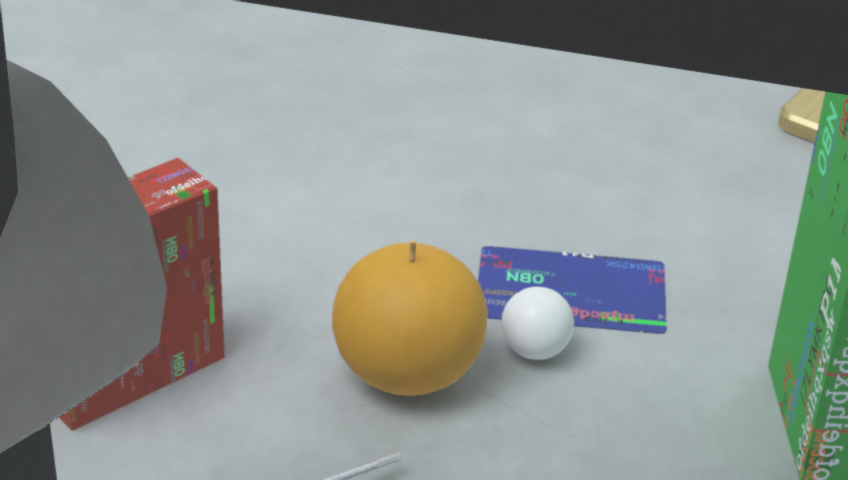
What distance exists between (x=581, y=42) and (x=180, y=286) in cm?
35.1

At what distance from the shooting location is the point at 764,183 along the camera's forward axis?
836 mm

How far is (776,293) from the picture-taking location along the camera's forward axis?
0.762 meters

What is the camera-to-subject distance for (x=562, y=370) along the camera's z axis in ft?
2.336

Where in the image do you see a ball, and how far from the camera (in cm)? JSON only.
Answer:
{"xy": [537, 323], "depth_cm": 69.7}

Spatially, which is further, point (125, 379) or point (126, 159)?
point (126, 159)

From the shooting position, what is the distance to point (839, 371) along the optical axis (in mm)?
626

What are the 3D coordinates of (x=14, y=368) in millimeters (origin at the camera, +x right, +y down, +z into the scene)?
(-99, 31, 400)

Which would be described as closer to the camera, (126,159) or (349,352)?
(349,352)

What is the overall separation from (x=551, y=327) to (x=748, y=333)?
99 mm

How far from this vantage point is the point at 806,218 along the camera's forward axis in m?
0.660

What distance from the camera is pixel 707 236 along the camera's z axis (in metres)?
0.797

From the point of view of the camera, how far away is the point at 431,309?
2.162ft

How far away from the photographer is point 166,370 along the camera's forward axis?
2.258 ft

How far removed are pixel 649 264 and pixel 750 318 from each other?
56 millimetres

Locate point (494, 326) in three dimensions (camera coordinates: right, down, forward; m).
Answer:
(0.031, 0.038, 0.734)

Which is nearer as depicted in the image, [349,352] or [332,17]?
[349,352]

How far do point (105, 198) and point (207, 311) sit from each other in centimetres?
27.4
